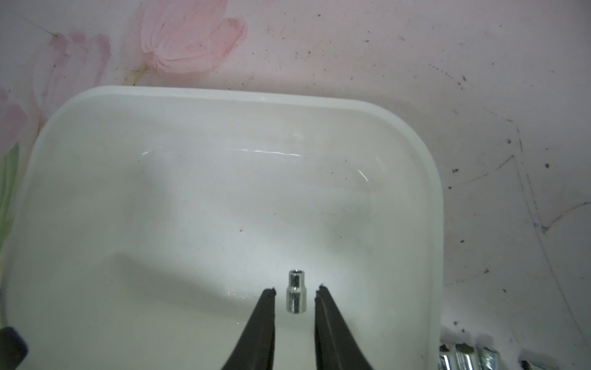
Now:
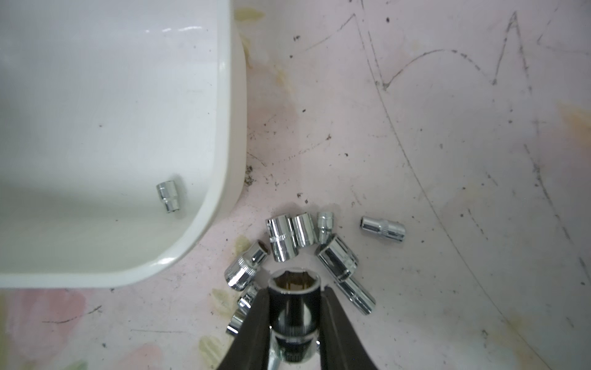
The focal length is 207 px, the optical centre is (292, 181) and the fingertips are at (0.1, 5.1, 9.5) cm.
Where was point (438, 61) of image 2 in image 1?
out of view
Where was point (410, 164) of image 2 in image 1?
[571, 310]
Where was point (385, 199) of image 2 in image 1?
[545, 342]
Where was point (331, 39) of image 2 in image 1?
[490, 177]
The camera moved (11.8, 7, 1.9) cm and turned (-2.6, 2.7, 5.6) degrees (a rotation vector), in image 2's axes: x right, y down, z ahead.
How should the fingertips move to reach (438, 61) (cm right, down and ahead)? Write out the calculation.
In image 1: out of view, so can't triangulate
Depth ≈ 14.4 cm
Right of the camera ≈ 10.2 cm
Down from the camera ≈ -7.8 cm
From the fingertips = (right, down, depth) − fingertips = (10.2, -7.8, 14.4) − (0.1, 5.1, 9.5) = (10.1, -12.9, 4.9) cm
Between the fingers? no
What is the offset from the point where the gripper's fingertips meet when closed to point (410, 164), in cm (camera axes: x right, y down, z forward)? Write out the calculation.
In image 1: (571, 310)
Lens distortion: small
With the camera's turn undone = (571, 310) rotated by (2.6, -2.7, -5.6) degrees = (549, 265)
Parallax in x = 549 − 410 = 139 px
Pixels from centre = 549 − 292 = 257 px
Depth = (focal length × move right − pixels from centre × move ahead) / parallax = (207 × 11.8 − 257 × 1.9) / 139 = (2442.6 − 488.3) / 139 = 1954.3 / 139 = 14.1 cm
Right of the camera = (x − centre x) × depth / focal length = (410 − 292) × 14.1 / 207 = 8.0 cm
Down from the camera = (y − centre y) × depth / focal length = (164 − 181) × 14.1 / 207 = -1.2 cm
From the fingertips = (right, down, depth) − fingertips = (8.0, -1.2, 14.1) − (0.1, 5.1, 9.5) = (7.9, -6.3, 4.6) cm
Between the fingers? no
